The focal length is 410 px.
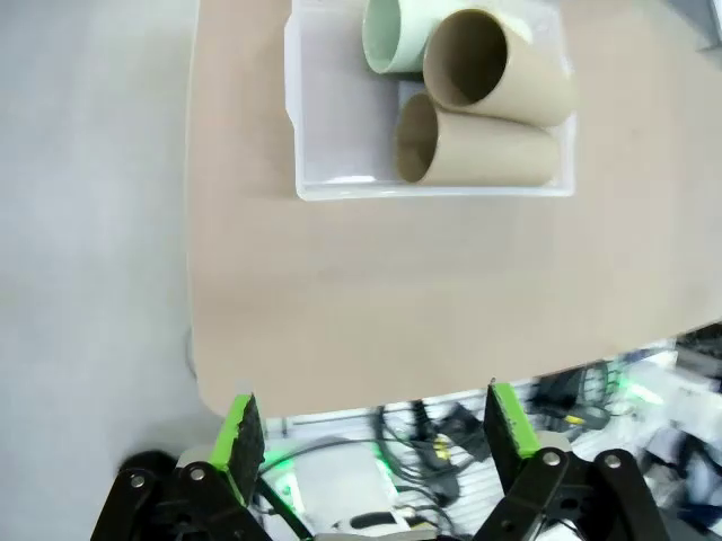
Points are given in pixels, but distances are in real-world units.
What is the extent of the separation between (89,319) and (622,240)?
946mm

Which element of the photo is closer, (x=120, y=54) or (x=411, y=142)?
(x=411, y=142)

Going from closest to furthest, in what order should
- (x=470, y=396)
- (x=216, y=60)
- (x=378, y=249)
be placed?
(x=216, y=60), (x=378, y=249), (x=470, y=396)

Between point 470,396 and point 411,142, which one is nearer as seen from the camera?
point 411,142

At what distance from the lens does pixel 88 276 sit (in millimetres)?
611

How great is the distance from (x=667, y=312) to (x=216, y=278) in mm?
914

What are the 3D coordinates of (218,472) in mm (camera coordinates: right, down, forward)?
(-41, 59, 112)

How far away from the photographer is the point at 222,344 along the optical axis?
0.395 meters

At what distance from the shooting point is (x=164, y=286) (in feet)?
2.145

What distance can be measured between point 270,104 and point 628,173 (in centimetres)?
59.9

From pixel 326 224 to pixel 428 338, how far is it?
0.614ft

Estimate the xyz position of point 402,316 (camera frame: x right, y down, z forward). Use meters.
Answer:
(0.057, 0.042, 0.464)

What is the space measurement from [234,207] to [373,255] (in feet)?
0.508

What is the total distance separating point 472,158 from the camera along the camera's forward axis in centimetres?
32.4

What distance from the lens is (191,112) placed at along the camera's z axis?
348 millimetres

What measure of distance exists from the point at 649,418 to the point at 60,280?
1.468m

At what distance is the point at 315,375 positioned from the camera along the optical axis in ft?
1.440

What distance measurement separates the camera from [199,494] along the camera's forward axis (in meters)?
0.103

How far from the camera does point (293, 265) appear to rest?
408 millimetres

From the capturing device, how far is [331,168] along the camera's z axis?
40.5cm

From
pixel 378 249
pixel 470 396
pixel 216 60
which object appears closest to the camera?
pixel 216 60

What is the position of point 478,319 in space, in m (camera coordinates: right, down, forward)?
(0.163, 0.052, 0.508)

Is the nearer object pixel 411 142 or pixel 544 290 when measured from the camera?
pixel 411 142
